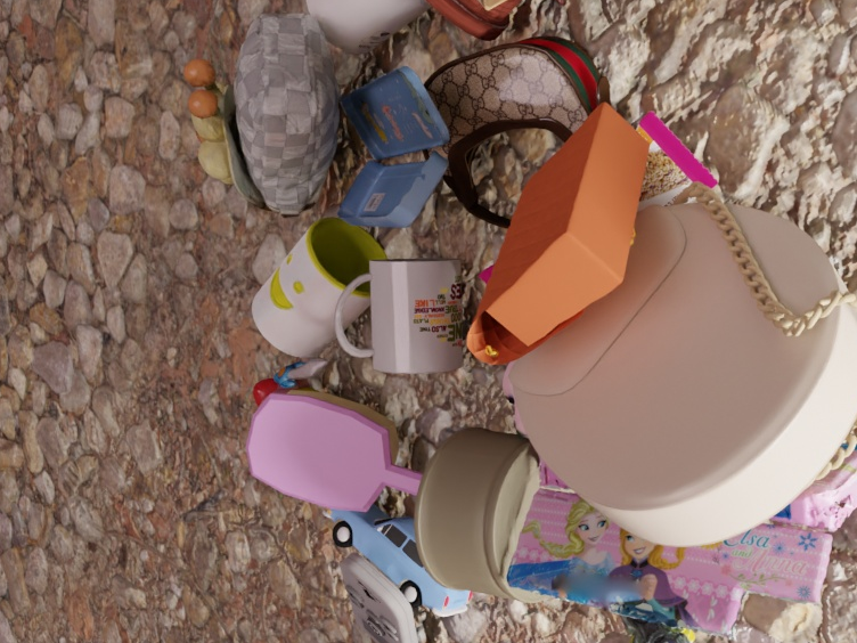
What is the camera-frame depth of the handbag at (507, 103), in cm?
79.7
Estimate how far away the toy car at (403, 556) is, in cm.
92.2
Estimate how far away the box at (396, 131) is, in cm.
82.3
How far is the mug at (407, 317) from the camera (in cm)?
86.1
